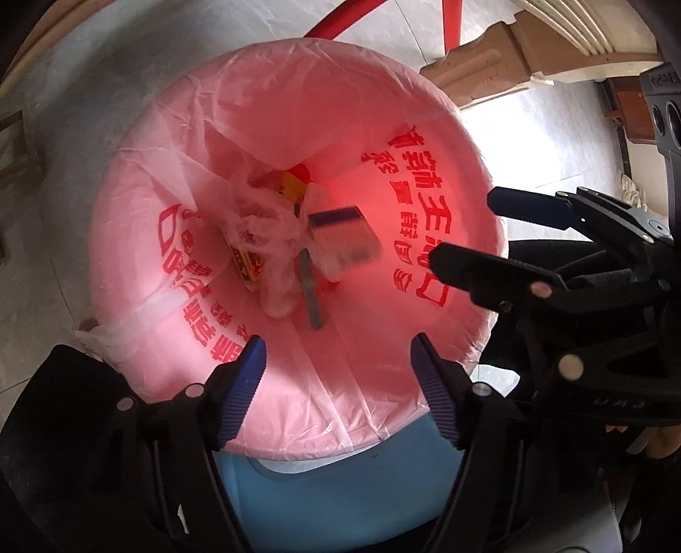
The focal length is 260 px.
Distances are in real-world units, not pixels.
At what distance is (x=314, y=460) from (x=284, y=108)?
34.7 centimetres

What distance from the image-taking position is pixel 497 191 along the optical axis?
0.426 feet

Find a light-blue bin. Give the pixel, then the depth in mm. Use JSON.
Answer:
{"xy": [341, 489], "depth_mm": 214}

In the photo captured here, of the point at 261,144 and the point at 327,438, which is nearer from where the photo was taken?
the point at 327,438

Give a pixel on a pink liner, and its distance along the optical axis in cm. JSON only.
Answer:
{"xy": [273, 102], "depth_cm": 13.0}

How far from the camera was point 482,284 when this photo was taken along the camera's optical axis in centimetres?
8.1

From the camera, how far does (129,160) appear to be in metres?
0.081

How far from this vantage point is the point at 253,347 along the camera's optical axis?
4.17 inches

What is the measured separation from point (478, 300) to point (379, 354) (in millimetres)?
155

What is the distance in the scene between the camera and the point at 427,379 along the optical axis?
0.310 feet

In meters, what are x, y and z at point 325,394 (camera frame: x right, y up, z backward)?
(-0.012, -0.098, -0.197)

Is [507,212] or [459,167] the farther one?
[459,167]

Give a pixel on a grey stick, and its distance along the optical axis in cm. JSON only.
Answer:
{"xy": [310, 294], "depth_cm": 31.2}

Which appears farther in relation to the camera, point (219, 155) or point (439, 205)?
point (439, 205)

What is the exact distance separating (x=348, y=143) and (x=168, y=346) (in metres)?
0.203

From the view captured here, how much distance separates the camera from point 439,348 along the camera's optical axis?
0.187 meters

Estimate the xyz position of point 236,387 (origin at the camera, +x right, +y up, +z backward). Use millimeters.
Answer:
(-38, -41, -82)

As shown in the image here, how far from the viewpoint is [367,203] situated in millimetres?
282

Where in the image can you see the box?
[343, 236]

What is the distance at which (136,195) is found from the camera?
0.326ft

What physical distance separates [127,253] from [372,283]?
0.758 ft
